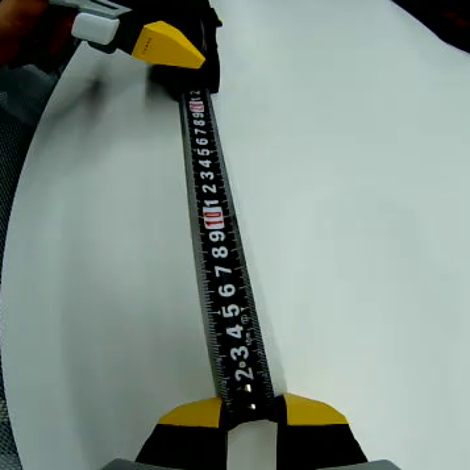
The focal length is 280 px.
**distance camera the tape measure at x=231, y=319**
11.8 centimeters

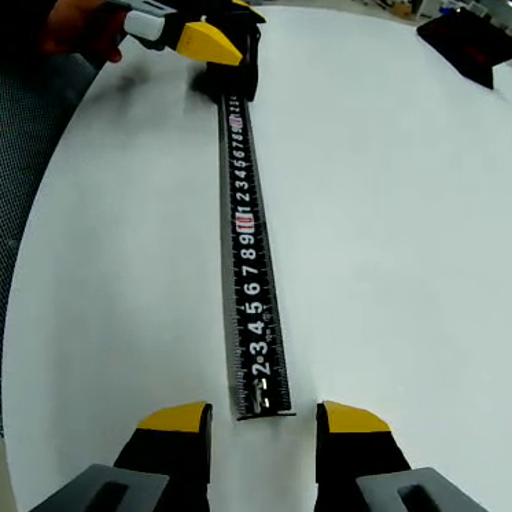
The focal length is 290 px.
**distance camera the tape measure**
12.9 centimeters

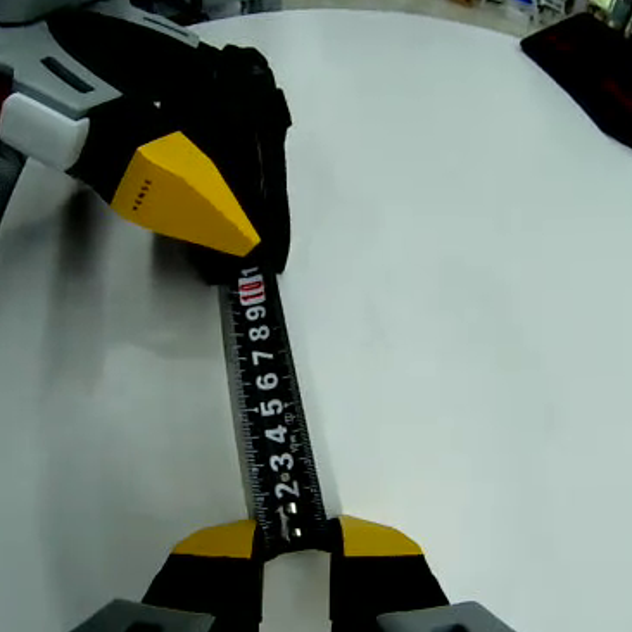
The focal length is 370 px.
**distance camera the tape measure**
11.7 centimeters

